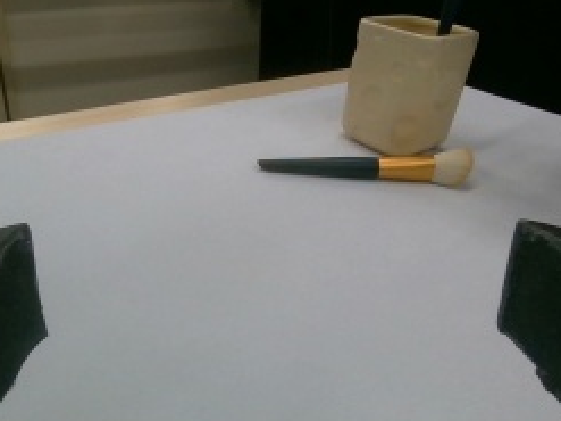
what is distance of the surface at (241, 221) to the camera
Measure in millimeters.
roughly 340 millimeters
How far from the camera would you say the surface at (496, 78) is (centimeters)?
roughly 109.9 centimeters
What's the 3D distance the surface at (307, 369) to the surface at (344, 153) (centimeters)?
roughly 26.0 centimeters
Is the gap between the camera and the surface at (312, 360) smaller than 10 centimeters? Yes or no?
no
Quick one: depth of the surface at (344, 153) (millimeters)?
roughly 459 millimeters
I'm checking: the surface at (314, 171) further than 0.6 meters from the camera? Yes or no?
no
